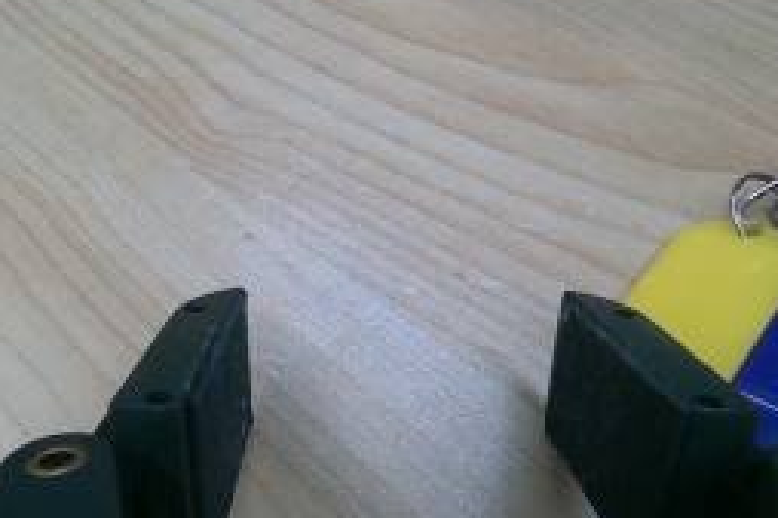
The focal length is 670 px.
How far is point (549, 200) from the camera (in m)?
0.131
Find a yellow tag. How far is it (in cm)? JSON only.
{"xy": [712, 283], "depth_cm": 11.4}
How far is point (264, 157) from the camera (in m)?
0.136
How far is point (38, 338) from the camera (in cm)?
11.6
